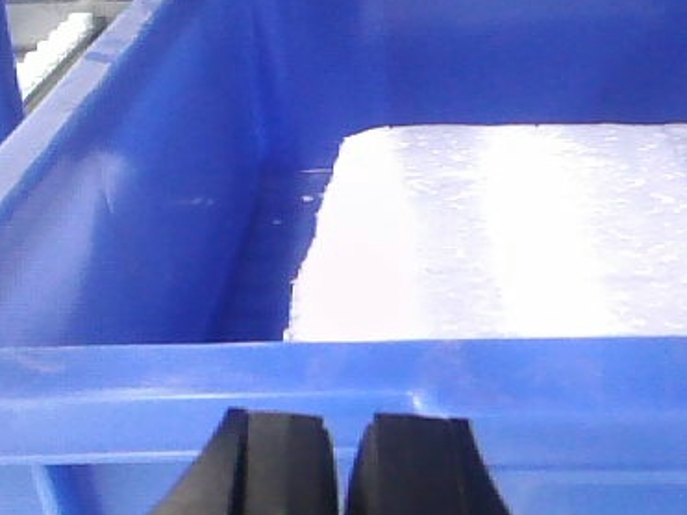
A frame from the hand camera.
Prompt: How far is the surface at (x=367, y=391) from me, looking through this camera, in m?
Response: 0.156 meters

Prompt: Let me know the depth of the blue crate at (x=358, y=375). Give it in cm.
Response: 15.9 centimeters

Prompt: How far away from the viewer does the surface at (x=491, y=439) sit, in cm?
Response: 15.5 centimeters

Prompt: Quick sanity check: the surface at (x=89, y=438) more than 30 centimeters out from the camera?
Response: No

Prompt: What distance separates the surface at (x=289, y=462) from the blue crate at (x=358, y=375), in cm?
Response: 5.6 centimeters

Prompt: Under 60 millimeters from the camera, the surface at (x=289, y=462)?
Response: No

